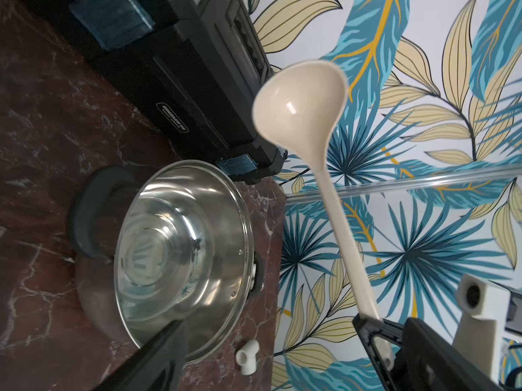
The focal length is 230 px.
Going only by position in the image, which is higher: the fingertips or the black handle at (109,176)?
the black handle at (109,176)

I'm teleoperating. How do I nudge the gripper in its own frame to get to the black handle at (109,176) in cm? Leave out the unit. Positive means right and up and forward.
[-17.5, 1.1, 13.6]

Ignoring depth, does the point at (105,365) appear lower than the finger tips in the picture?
yes

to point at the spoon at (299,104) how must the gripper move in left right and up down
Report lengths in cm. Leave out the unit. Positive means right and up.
[0.4, 6.8]

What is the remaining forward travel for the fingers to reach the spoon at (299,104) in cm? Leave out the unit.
16.6

